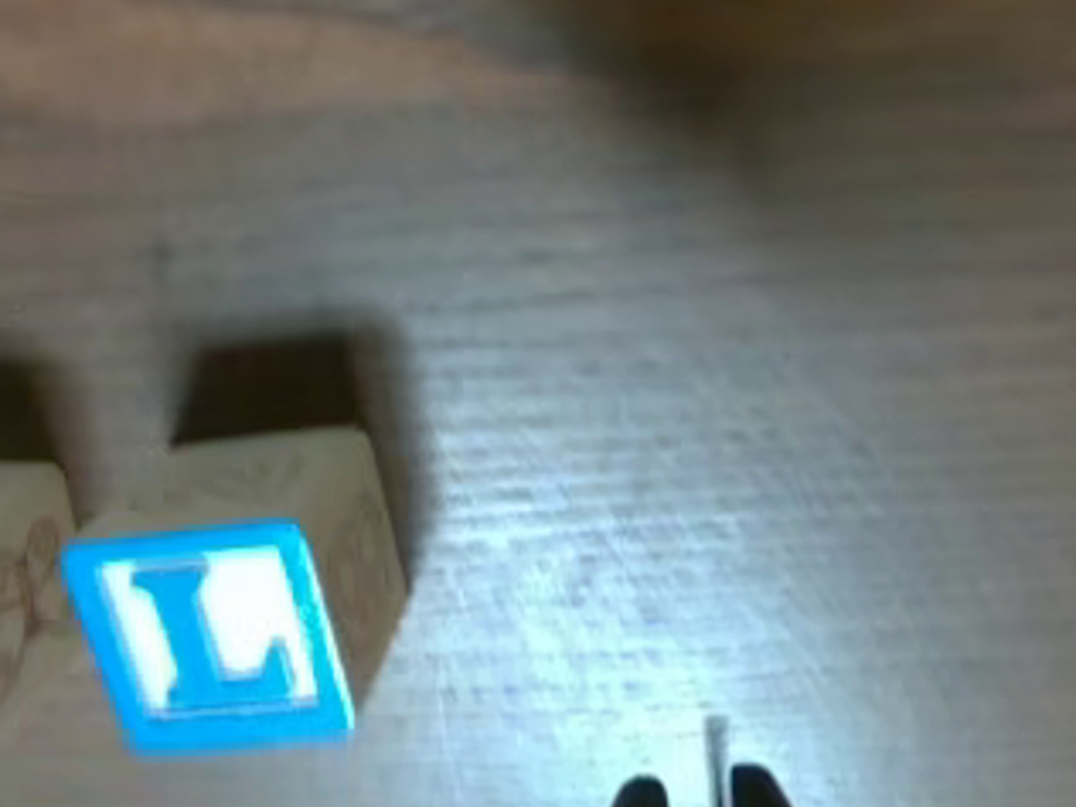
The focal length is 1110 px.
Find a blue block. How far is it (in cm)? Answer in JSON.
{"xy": [199, 604], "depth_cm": 13.0}
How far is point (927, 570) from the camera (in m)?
0.16
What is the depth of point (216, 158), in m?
0.14
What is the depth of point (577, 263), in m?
0.14
